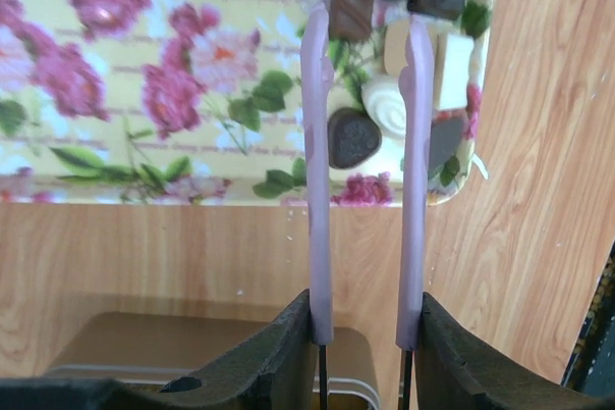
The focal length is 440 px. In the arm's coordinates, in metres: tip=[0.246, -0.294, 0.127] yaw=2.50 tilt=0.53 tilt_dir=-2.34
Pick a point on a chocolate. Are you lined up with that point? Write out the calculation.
Chocolate: pixel (351, 129)
Going straight down, the gripper lands at: (353, 211)
Gap right in the picture ≈ -0.001 m
Gap up in the picture ≈ 0.044 m
Picture right, in the arm's axes = (cos(yaw), sin(yaw)) = (cos(2.50), sin(2.50)) = (-0.801, 0.598)
Picture up, in the arm's axes = (-sin(yaw), cos(yaw)) = (-0.598, -0.801)
Move = gap right · picture right + gap up · picture up = -0.001 · (-0.801, 0.598) + 0.044 · (-0.598, -0.801) = (-0.026, -0.036) m
New position = tip + move = (0.246, -0.294) + (-0.026, -0.036) = (0.220, -0.330) m
Length of the move = √((-0.026)² + (-0.036)²) = 0.044 m
Lined up (within 0.02 m)? 0.044 ≥ 0.02, so no
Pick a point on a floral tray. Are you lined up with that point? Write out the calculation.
Floral tray: pixel (120, 97)
Going straight down, the gripper lands at: (353, 211)
Gap right in the picture ≈ -0.117 m
Gap up in the picture ≈ 0.060 m
Picture right, in the arm's axes = (cos(yaw), sin(yaw)) = (cos(2.50), sin(2.50)) = (-0.801, 0.598)
Picture up, in the arm's axes = (-sin(yaw), cos(yaw)) = (-0.598, -0.801)
Move = gap right · picture right + gap up · picture up = -0.117 · (-0.801, 0.598) + 0.060 · (-0.598, -0.801) = (0.058, -0.118) m
New position = tip + move = (0.246, -0.294) + (0.058, -0.118) = (0.304, -0.412) m
Length of the move = √(0.058² + (-0.118)²) = 0.131 m
Lined up (within 0.02 m)? 0.131 ≥ 0.02, so no
